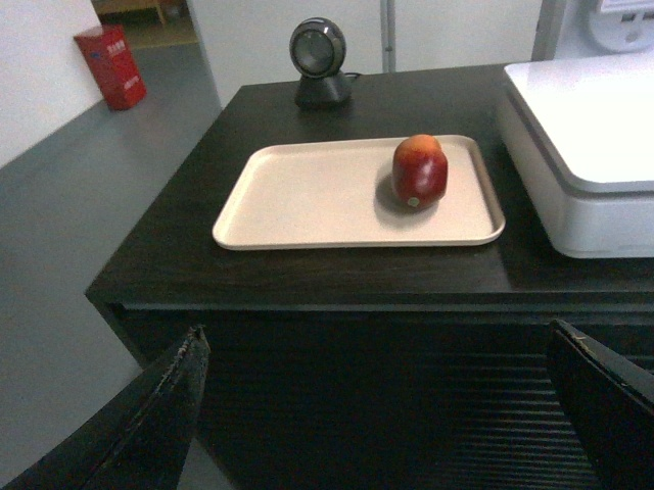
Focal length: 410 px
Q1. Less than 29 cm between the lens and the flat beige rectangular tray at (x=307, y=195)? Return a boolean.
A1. False

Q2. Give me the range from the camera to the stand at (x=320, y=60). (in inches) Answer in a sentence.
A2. In this image, the depth of the stand at (x=320, y=60) is roughly 26.4 in.

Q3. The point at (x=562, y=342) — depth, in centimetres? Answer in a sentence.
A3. From the lens, the point at (x=562, y=342) is about 9.2 cm away.

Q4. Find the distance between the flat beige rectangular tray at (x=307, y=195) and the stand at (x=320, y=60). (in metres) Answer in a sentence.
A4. The 3D distance between the flat beige rectangular tray at (x=307, y=195) and the stand at (x=320, y=60) comes to 0.298 m.

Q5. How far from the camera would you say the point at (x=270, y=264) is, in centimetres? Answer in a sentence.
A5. The distance between the lens and the point at (x=270, y=264) is 41.7 cm.

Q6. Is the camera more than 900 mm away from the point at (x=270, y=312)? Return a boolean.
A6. False

